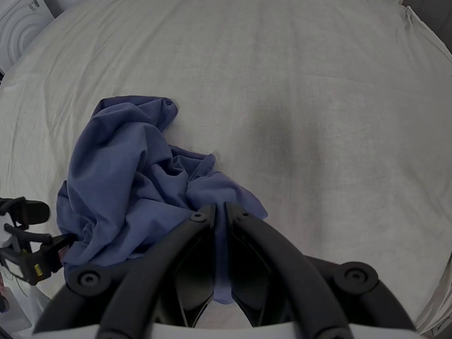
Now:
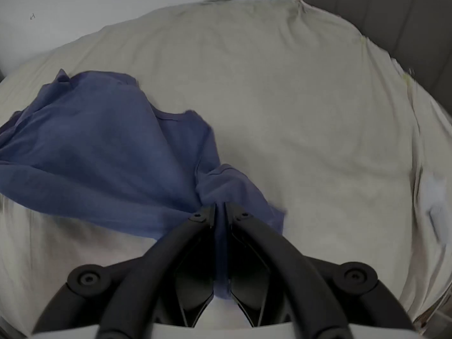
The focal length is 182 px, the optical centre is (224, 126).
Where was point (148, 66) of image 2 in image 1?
[284, 37]
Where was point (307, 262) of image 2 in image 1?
on the gripper
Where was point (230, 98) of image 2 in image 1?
[378, 111]
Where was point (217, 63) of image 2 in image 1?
[360, 62]
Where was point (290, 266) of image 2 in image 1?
on the gripper
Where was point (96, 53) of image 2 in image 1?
out of view
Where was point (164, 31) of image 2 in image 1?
out of view
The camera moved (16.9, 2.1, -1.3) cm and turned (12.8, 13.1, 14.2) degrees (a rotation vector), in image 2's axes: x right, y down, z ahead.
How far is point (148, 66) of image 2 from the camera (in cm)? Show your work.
Same point in image 1: (284, 37)
Lens distortion: too large to triangulate
Estimated depth ≈ 36.3 cm
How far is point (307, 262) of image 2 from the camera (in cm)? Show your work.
Same point in image 1: it moves with the camera, so can't triangulate
Estimated depth ≈ 4.9 cm
